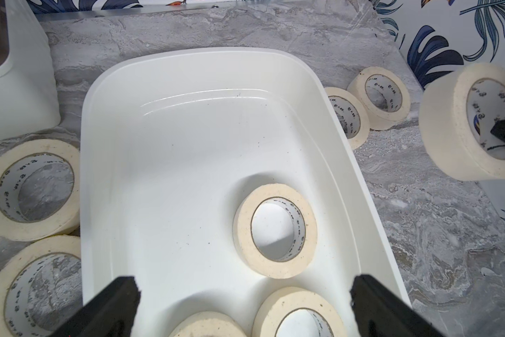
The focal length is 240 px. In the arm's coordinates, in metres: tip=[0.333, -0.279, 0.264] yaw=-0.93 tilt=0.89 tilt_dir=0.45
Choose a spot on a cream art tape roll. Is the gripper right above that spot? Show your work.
Cream art tape roll: at (477, 96)
Going straight down, the gripper lands at: (204, 271)
Offset right in the picture ~ 0.241 m
Offset up in the picture ~ 0.147 m
Picture right, in the arm's axes = (cos(yaw), sin(yaw)) = (cos(-0.93), sin(-0.93)) = (0.598, -0.802)
Picture up, in the arm's axes = (-sin(yaw), cos(yaw)) = (0.802, 0.598)
Move = offset right * picture right + offset up * picture up = 0.241 * (0.598, -0.802) + 0.147 * (0.802, 0.598) = (0.262, -0.105) m
New position = tip + move = (0.333, -0.279) + (0.262, -0.105) = (0.595, -0.384) m
Length of the move = sqrt(0.262**2 + (-0.105)**2) = 0.282 m
Lined up (within 0.02 m)? 0.282 >= 0.02, so no
